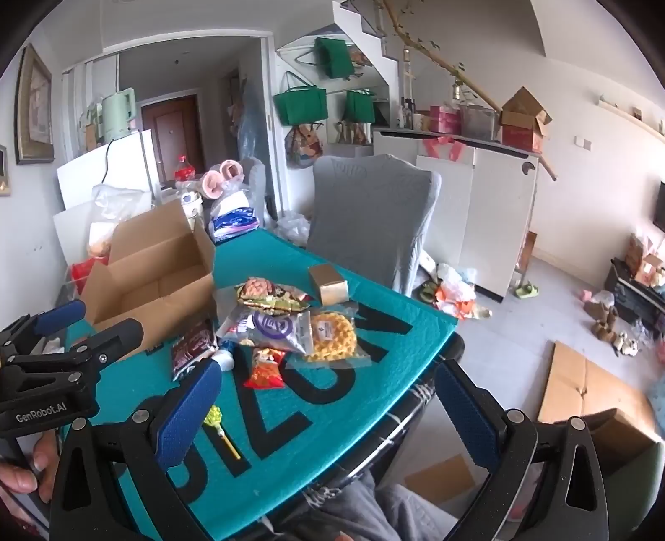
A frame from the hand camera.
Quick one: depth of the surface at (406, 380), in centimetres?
28.5
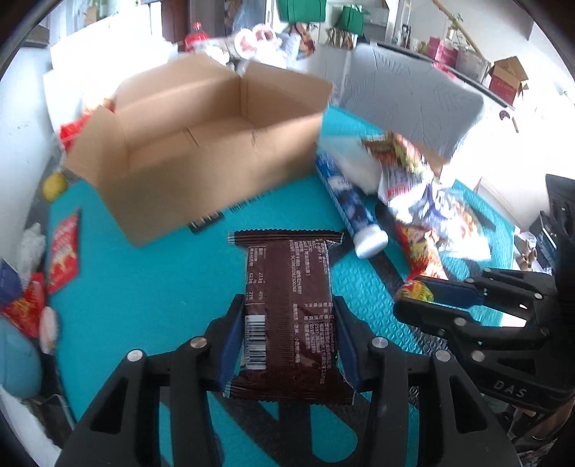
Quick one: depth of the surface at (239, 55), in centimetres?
43.3
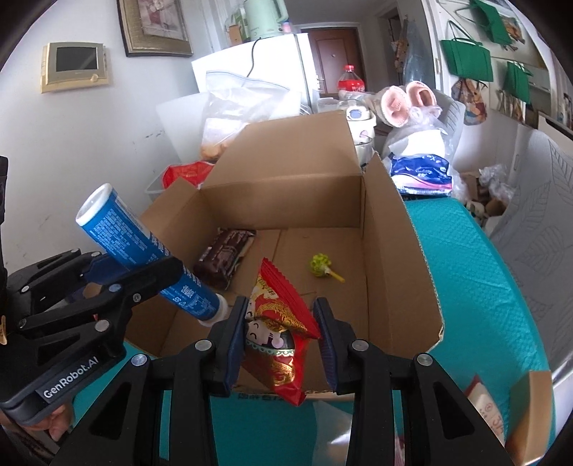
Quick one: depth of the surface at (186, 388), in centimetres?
5.2
